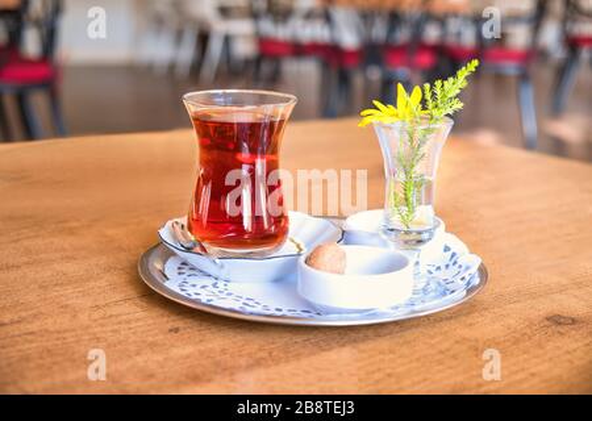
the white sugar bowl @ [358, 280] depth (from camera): 64.6 cm
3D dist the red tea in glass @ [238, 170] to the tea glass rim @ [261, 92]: 5.7 cm
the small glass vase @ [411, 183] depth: 70.8 cm
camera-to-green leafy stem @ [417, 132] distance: 69.4 cm
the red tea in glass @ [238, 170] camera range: 72.0 cm
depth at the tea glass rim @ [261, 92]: 74.5 cm
